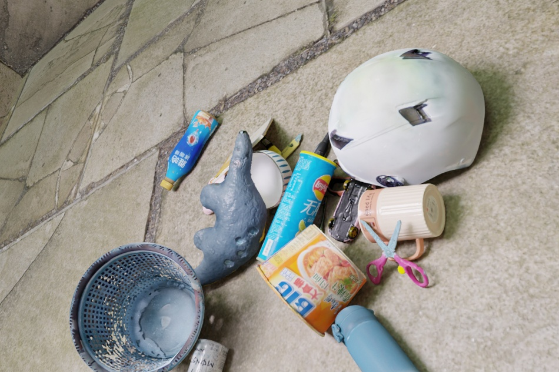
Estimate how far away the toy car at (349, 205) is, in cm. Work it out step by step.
Edges: (358, 181), (339, 241)
Actual span parallel to the image plane ≈ 10.8 cm
Span in the image = sqrt((358 - 339)^2 + (241 - 181)^2) = 63 px
Focal length ≈ 540 px
Depth = focal length * actual span / span in the image = 540 * 10.8 / 63 = 92.6 cm
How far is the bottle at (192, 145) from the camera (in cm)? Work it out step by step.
Edges: (209, 113), (164, 188)
Actual span parallel to the image plane ≈ 22.2 cm
Span in the image = sqrt((209 - 164)^2 + (188 - 113)^2) = 87 px
Depth = focal length * actual span / span in the image = 540 * 22.2 / 87 = 137.8 cm
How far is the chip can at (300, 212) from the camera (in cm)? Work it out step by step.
Edges: (310, 151), (263, 261)
Actual span parallel to the image plane ≈ 21.2 cm
Span in the image = sqrt((310 - 263)^2 + (261 - 151)^2) = 120 px
Depth = focal length * actual span / span in the image = 540 * 21.2 / 120 = 95.4 cm
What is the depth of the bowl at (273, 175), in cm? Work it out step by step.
Edges: (269, 150), (269, 208)
Actual span parallel to the image plane ≈ 11.6 cm
Span in the image = 208 - 150 = 58 px
Depth = focal length * actual span / span in the image = 540 * 11.6 / 58 = 108.0 cm
